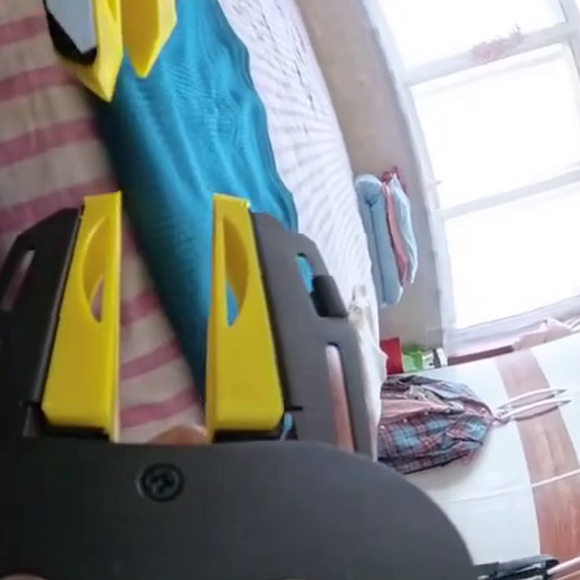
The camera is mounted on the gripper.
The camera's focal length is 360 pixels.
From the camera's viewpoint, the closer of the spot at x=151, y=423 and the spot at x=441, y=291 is the spot at x=151, y=423.
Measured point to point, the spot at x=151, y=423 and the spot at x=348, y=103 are two hundred thirty-five centimetres apart.
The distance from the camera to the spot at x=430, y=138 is two hundred forty-three centimetres.
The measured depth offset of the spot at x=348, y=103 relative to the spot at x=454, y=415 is forty-one centimetres.
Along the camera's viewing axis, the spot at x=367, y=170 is two hundred thirty-one centimetres out.
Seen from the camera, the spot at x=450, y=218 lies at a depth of two hundred sixty centimetres.
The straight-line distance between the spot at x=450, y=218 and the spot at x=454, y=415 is one hundred forty-two centimetres.
